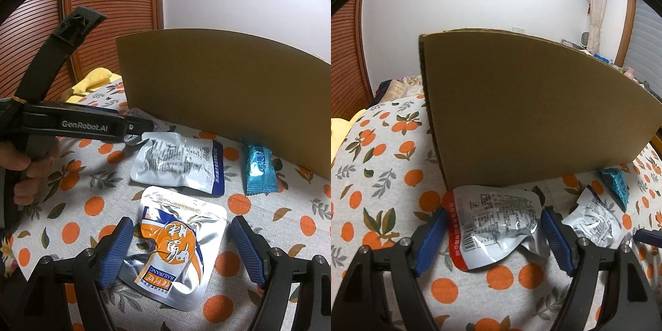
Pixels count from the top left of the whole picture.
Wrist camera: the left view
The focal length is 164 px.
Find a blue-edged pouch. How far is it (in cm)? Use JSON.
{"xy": [181, 162], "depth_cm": 14.3}
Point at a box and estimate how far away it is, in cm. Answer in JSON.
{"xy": [239, 104], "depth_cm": 14.7}
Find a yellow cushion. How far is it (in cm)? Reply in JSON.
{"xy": [93, 79], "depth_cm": 50.0}
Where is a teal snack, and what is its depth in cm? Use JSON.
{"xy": [261, 167], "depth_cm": 14.2}
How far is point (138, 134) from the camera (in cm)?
16.1
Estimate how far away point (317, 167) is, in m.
0.146
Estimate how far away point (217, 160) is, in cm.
16.0
